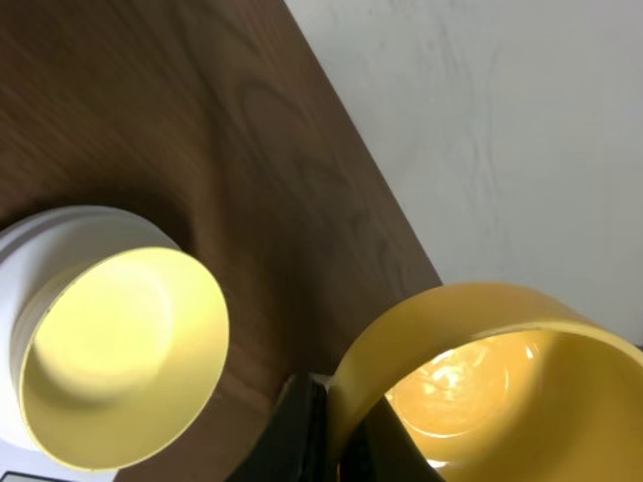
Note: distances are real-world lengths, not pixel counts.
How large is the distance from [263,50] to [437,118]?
20.5 centimetres

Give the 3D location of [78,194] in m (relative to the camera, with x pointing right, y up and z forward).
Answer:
(-0.155, 0.030, 0.281)

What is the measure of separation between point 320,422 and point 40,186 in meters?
0.26

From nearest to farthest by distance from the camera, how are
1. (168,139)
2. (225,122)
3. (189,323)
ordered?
(189,323), (168,139), (225,122)

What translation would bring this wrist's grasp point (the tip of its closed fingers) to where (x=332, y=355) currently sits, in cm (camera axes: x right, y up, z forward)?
(1.3, -11.5, 46.9)

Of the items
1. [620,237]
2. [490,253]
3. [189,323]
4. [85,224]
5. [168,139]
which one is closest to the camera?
[85,224]

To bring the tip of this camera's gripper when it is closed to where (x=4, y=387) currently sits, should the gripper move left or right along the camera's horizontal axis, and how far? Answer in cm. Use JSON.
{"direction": "left", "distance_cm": 16.3}

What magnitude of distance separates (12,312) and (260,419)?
0.30 metres

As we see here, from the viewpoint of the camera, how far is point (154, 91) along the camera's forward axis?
12.46 inches

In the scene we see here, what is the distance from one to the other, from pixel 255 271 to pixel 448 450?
0.32 metres

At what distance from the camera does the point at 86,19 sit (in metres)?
0.27

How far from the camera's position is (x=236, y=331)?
413 mm

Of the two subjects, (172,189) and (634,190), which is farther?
(634,190)

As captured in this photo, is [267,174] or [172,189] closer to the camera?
[172,189]

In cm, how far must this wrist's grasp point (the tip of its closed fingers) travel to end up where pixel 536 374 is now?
5.9

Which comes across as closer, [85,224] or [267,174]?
[85,224]

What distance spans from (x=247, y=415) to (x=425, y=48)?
1.312 feet

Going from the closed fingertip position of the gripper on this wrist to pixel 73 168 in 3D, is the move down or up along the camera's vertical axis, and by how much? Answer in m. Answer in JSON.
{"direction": "up", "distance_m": 0.080}

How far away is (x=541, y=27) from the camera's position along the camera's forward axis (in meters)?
0.35

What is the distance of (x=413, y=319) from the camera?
3.45 inches

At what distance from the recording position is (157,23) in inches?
12.27

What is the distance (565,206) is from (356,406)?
0.56 meters

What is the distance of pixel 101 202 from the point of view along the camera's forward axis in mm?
293

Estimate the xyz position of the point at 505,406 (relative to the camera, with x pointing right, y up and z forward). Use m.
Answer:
(0.051, -0.046, 0.118)

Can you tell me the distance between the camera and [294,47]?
43.4 centimetres

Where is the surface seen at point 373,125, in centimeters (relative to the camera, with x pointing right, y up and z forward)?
(6.4, 14.3, 53.4)

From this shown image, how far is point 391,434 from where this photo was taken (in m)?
0.06
